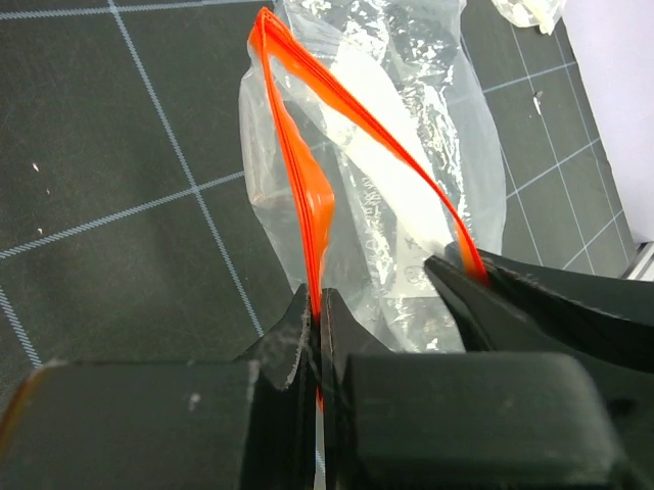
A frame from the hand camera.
Q1. The zipper at (296, 174) is how far from the spot at pixel (575, 115)?
A1. roughly 547 mm

Q2. From this vantage point, how far off is the spot at pixel (224, 326)?
A2. roughly 233 mm

Q3. Is it the case that the zipper at (296, 174) is closer to the camera than the spot at pixel (575, 115)?
A3. yes

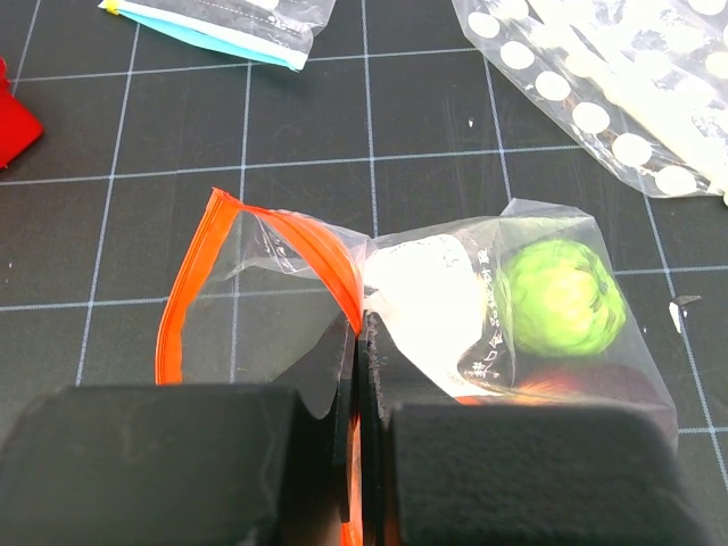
Q4. The spot at pixel (669, 379) is how far from the orange-red zipper at (329, 257)?
A4. roughly 278 mm

Q5. From this vantage point, how far off is the spot at pixel (23, 218)?
A5. roughly 351 mm

Q6. Is it the case that the orange-red zipper at (329, 257) is closer to the camera than the spot at pixel (160, 48)?
A6. yes

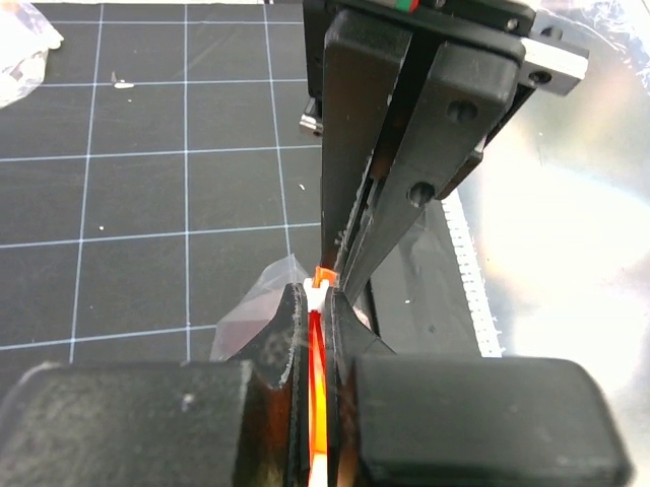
Q7. The spot at pixel (160, 242) is how far from the spot at pixel (286, 53)?
A7. roughly 309 mm

Q8. From this vantage point, how far off is the spot at pixel (608, 300)?
A8. roughly 460 mm

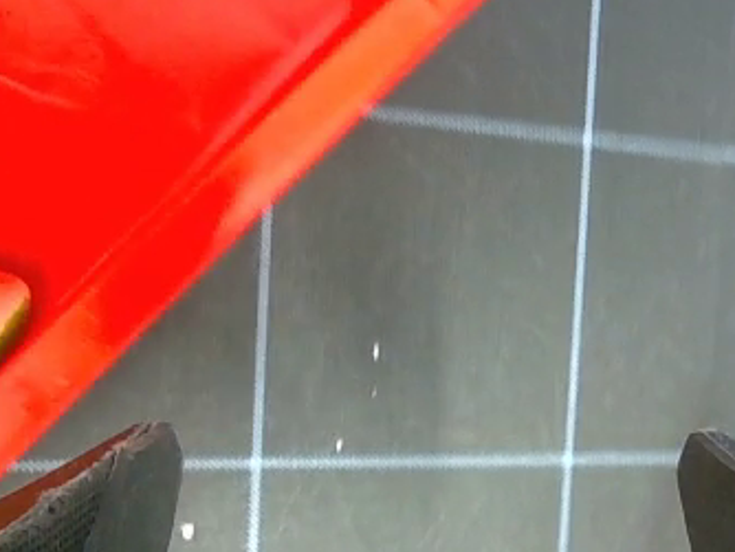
Q9. The red tray at (183, 16) is how far from the spot at pixel (595, 148)?
A9. roughly 134 mm

Q10. From this vantage point, how far off is the red tray at (183, 16)?
A10. roughly 253 mm

